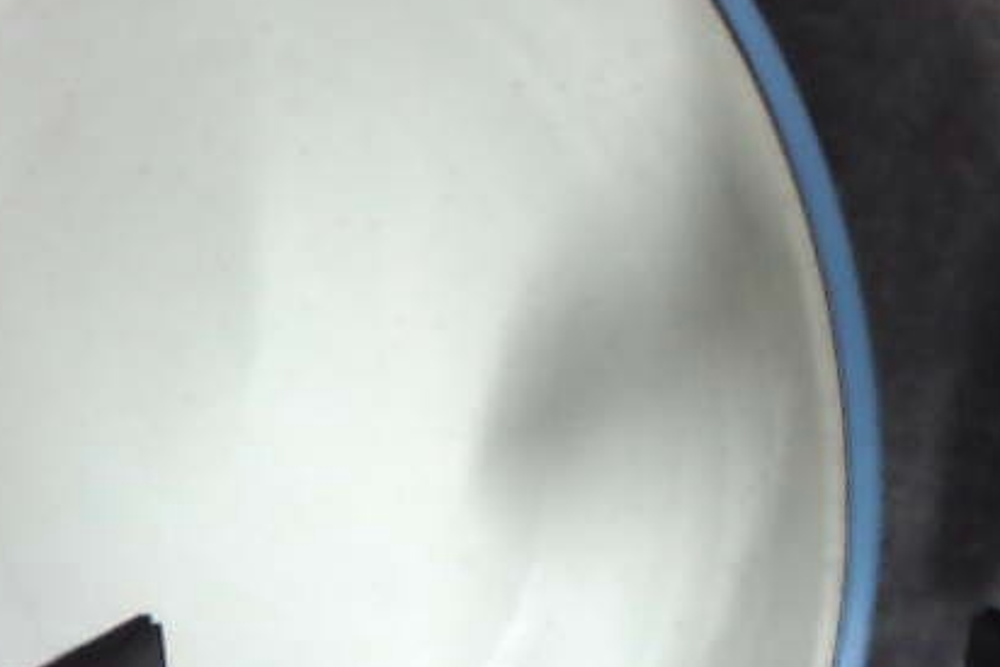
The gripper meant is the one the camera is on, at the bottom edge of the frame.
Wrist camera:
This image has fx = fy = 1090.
gripper translation to the white plate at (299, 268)	4.2 cm left; 2.7 cm up; 6.1 cm forward
